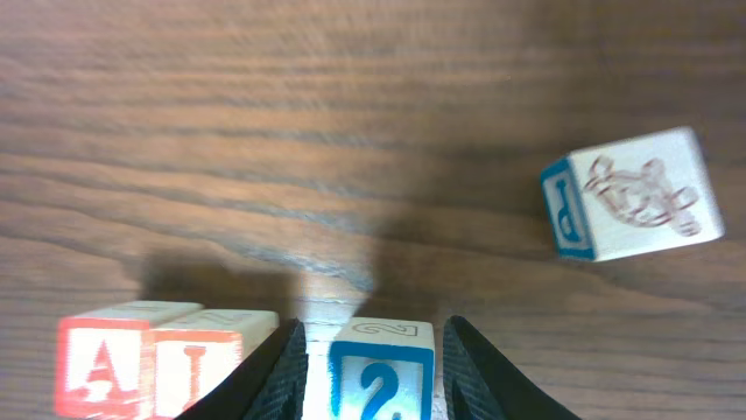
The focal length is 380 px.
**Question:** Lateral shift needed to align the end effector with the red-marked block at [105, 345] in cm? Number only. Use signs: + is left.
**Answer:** +8.1

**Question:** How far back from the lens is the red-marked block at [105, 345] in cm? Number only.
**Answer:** 11.5

